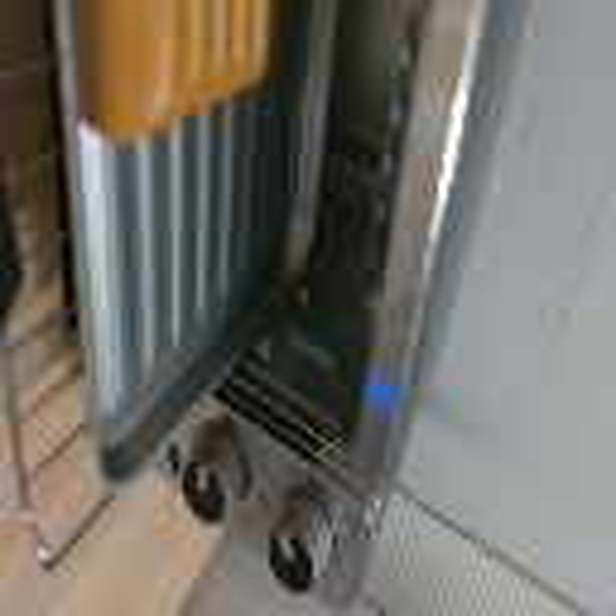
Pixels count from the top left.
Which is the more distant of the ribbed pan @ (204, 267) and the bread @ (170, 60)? The ribbed pan.
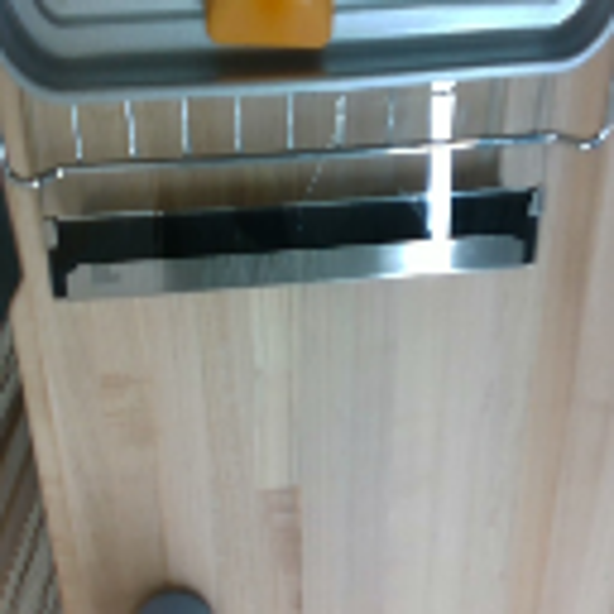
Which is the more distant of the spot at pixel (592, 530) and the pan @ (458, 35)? The spot at pixel (592, 530).
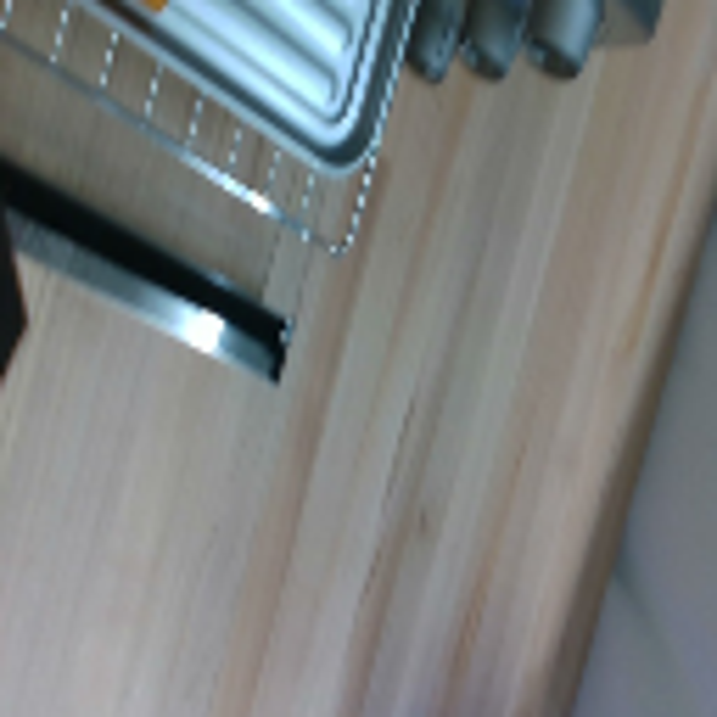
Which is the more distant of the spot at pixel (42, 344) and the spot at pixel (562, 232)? The spot at pixel (562, 232).
